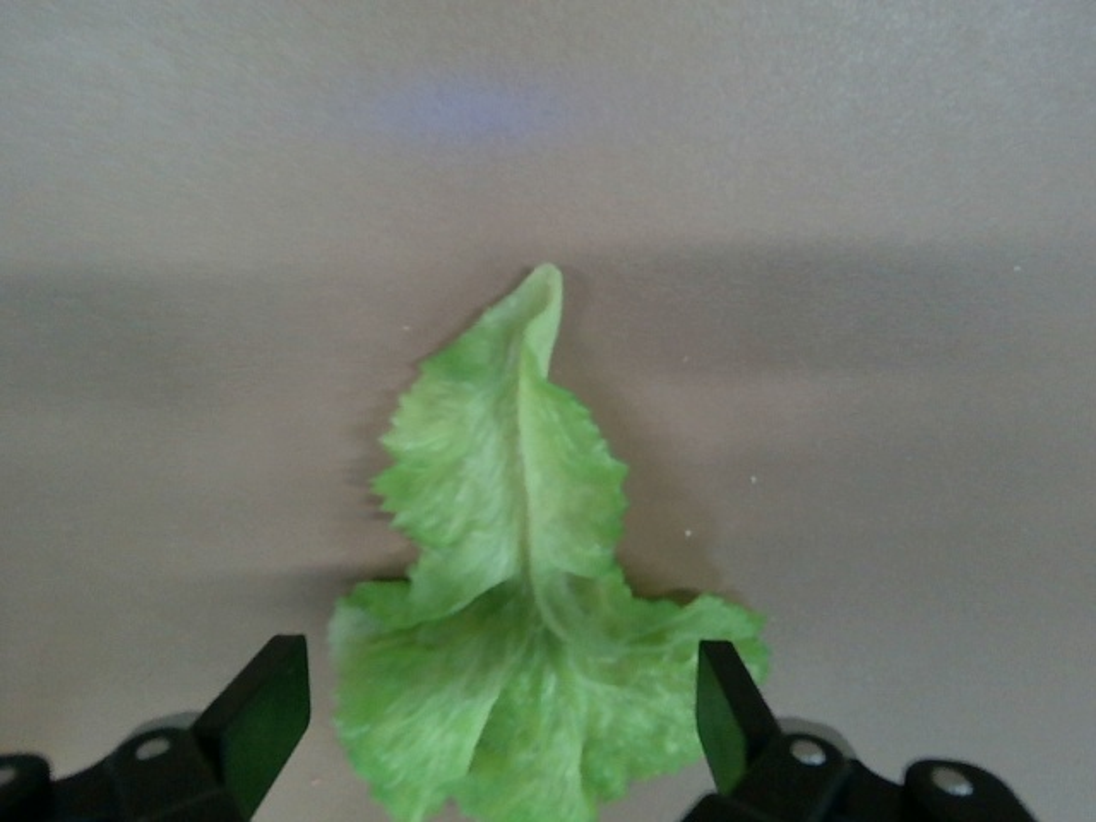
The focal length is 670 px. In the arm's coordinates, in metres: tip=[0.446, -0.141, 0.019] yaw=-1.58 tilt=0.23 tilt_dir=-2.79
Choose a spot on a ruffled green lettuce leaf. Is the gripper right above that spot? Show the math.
Ruffled green lettuce leaf: pixel (512, 600)
Spot straight below the gripper: (506, 615)
Gap right in the image ≈ 0.002 m
Gap up in the image ≈ 0.004 m
Image right, in the arm's axes = (cos(yaw), sin(yaw)) = (cos(-1.58), sin(-1.58)) = (-0.009, -1.000)
Image up, in the arm's axes = (-sin(yaw), cos(yaw)) = (1.000, -0.009)
Move = gap right × image right + gap up × image up = 0.002 × (-0.009, -1.000) + 0.004 × (1.000, -0.009) = (0.004, -0.002) m
New position = tip + move = (0.446, -0.141) + (0.004, -0.002) = (0.450, -0.143) m
Length of the move = √(0.004² + (-0.002)²) = 0.004 m
Lined up (within 0.02 m)? 0.004 < 0.02, so yes
